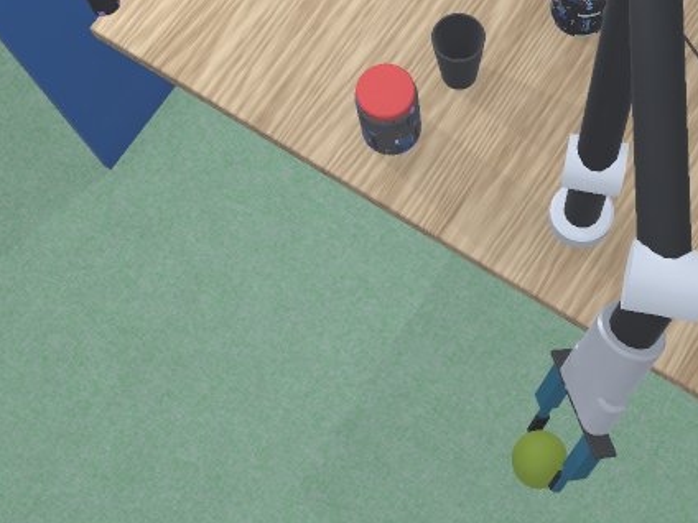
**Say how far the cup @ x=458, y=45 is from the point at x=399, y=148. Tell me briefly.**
approx 0.17 m

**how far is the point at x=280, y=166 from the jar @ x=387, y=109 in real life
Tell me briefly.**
About 1.15 m.

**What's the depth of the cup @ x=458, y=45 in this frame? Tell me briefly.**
I'd estimate 1.55 m.

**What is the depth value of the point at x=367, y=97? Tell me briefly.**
Looks like 1.44 m.

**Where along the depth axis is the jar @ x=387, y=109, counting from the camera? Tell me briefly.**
Roughly 1.44 m from the viewpoint.

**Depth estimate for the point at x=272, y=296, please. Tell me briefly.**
2.49 m or so.

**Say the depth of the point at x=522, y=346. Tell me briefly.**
It's about 2.40 m away.

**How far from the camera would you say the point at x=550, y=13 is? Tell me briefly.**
That's 1.59 m.

